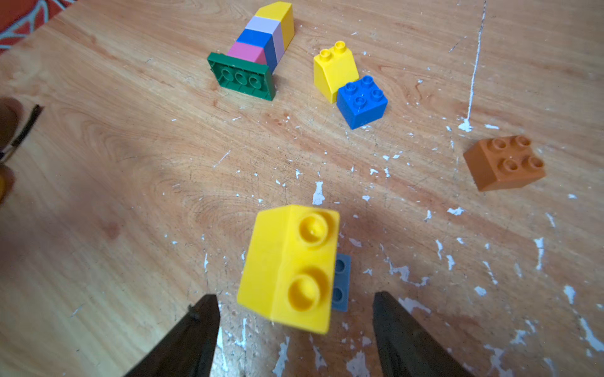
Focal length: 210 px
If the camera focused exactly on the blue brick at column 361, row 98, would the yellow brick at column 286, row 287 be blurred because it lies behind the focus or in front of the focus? in front of the focus
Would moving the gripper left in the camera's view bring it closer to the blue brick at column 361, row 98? no
